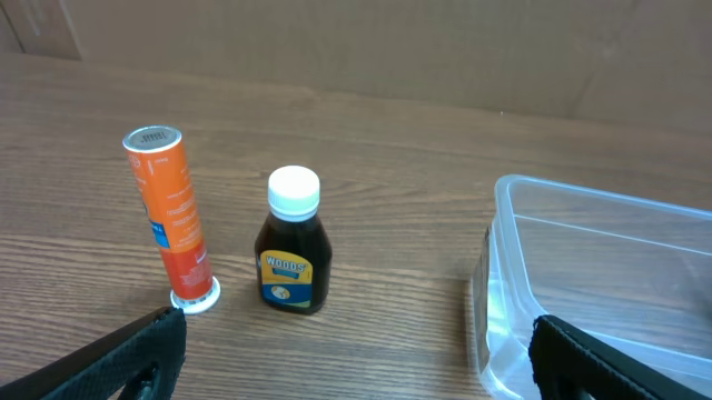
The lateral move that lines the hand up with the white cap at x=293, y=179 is 4 cm to the left.
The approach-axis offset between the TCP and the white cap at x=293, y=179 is 12 cm.
